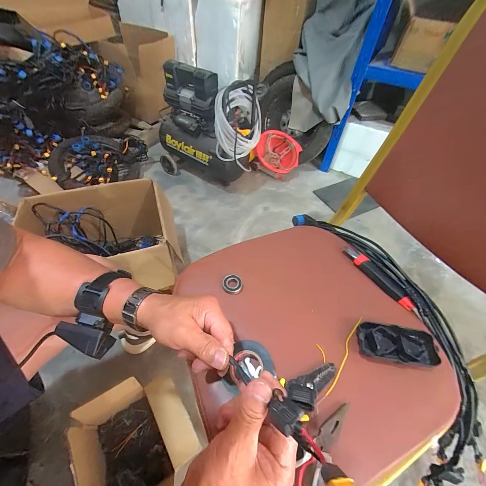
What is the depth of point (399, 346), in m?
0.34
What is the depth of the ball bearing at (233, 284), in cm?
41.6
